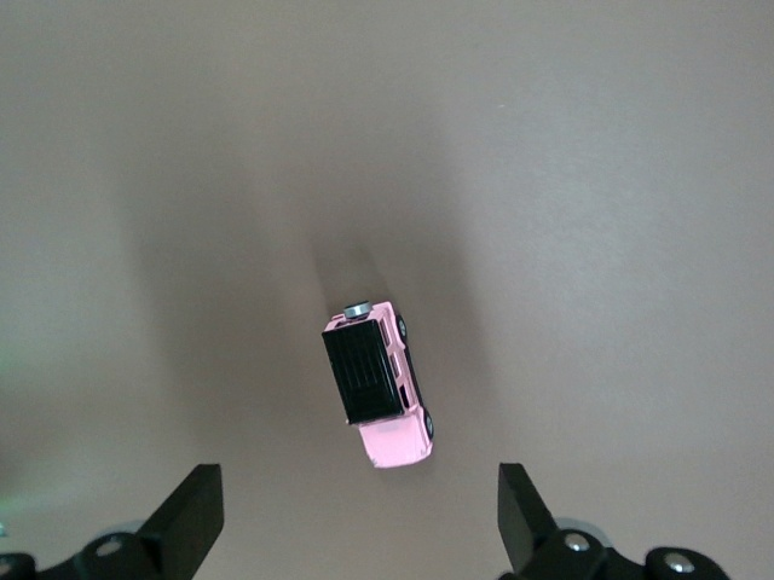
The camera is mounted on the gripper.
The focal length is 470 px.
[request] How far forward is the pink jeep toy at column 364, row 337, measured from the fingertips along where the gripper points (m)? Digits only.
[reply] 0.162
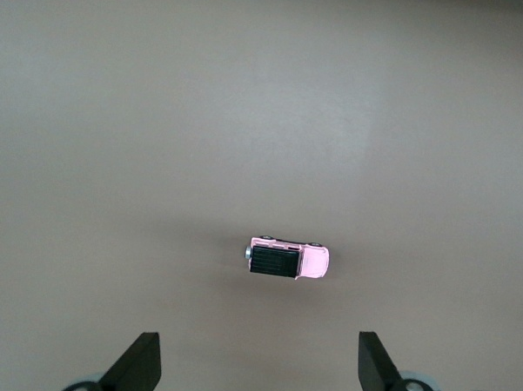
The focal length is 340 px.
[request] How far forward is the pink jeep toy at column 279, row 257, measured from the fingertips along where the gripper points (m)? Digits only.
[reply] 0.340
